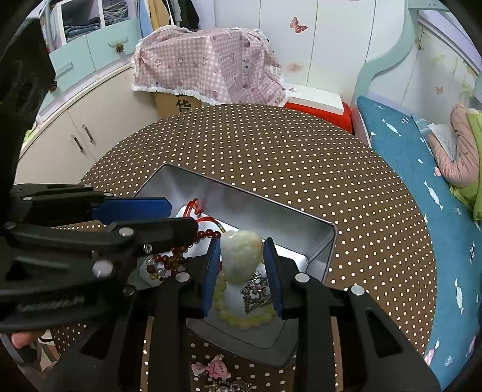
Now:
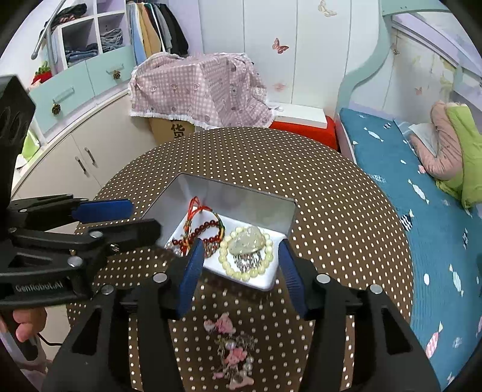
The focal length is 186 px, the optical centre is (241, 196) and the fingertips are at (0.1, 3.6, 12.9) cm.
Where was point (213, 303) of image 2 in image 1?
[204, 342]
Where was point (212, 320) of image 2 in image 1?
[202, 363]
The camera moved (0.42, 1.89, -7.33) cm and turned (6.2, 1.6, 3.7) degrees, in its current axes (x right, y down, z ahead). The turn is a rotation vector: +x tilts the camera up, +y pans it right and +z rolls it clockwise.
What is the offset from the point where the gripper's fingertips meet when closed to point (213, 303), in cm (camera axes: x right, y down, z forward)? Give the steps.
In image 1: (204, 342)
Lens distortion: too large to triangulate
Estimated depth ≈ 17.7 cm
Right of the camera ≈ -3.0 cm
Down from the camera ≈ 11.6 cm
Offset = (right, down, depth) - fingertips = (-3.0, 11.6, 17.7) - (0.1, 3.6, 12.9) = (-3.1, 8.0, 4.8) cm
Would the fingertips close on that exact spot? no
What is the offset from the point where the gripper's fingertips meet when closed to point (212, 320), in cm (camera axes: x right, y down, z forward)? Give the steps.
In image 1: (202, 363)
Lens distortion: too large to triangulate
Estimated depth ≈ 16.3 cm
Right of the camera ≈ -3.0 cm
Down from the camera ≈ 13.1 cm
Offset = (right, down, depth) - fingertips = (-3.0, 13.1, 16.3) - (0.1, 3.6, 12.9) = (-3.1, 9.5, 3.4) cm
Would the fingertips close on that exact spot? no
